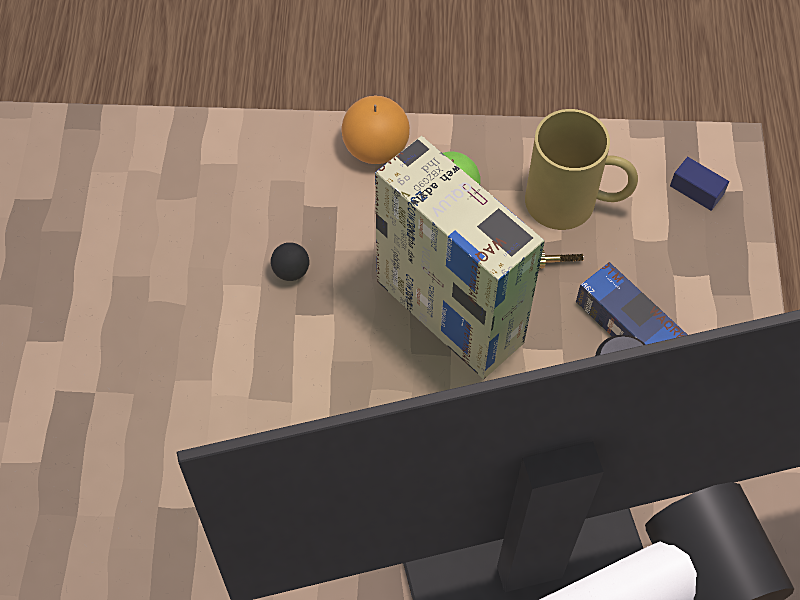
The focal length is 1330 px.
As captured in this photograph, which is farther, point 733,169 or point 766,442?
point 733,169

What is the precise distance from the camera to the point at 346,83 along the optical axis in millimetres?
2638

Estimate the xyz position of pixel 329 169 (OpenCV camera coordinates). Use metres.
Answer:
(-0.077, -0.142, 1.445)

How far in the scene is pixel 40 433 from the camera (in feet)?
4.252

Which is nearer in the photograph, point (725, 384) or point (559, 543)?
point (725, 384)

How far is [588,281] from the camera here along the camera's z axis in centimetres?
133.8

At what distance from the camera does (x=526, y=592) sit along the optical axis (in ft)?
3.984

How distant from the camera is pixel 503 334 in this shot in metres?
1.270

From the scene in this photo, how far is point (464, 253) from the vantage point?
1165 mm

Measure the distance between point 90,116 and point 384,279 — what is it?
39.3cm

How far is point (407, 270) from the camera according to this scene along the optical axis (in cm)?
129.3

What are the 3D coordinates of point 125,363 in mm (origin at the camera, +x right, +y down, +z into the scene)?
(-275, 64, 1332)

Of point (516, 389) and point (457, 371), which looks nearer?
point (516, 389)

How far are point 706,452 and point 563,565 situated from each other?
0.180 meters

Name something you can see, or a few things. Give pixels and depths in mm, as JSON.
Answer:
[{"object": "block", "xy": [699, 183], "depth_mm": 1407}, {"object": "bolt", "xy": [559, 258], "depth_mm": 1379}]

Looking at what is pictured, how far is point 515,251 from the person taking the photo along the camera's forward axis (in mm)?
1161

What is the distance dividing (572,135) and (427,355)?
0.276 meters

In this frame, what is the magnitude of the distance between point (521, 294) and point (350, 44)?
1.560 meters
